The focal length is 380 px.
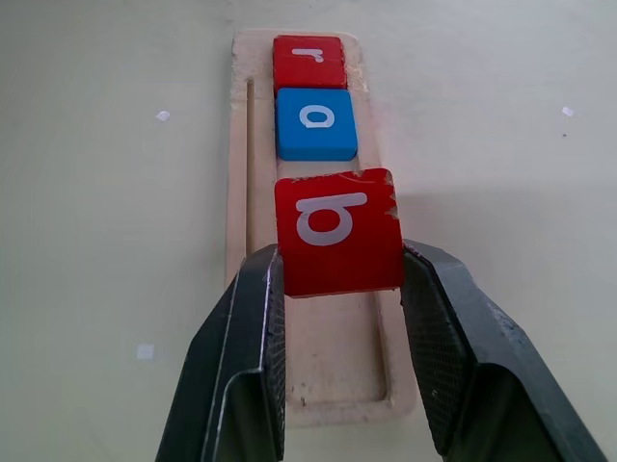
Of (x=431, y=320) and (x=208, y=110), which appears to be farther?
(x=208, y=110)

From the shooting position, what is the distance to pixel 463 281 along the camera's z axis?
0.232 ft

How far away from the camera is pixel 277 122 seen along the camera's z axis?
14.5 centimetres

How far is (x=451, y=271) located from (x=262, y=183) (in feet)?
0.262

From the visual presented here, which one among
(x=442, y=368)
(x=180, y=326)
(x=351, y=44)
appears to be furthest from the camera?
(x=351, y=44)

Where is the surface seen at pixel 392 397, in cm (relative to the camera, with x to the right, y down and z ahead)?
(2.6, 4.8, 10.9)

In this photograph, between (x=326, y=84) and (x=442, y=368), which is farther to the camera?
(x=326, y=84)

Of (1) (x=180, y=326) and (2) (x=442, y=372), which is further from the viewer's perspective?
(1) (x=180, y=326)

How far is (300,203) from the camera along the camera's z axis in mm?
99

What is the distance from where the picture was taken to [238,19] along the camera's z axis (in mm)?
175

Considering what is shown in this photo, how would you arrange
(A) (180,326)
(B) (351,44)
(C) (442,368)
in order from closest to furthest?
(C) (442,368) → (A) (180,326) → (B) (351,44)

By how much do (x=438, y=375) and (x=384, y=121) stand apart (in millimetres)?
112

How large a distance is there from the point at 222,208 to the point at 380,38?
116 millimetres

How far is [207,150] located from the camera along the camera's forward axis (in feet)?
0.470

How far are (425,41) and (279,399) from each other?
0.177m

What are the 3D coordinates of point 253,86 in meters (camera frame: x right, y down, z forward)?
(-0.021, -0.060, 0.156)

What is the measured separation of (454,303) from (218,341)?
4.1cm

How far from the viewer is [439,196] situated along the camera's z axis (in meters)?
0.141

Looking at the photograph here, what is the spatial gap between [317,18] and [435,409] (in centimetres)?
17.4

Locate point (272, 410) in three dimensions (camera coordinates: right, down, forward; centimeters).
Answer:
(-0.5, 3.0, 6.2)

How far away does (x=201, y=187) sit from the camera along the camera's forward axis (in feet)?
0.447

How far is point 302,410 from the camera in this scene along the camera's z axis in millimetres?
106

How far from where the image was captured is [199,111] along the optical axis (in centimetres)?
15.2
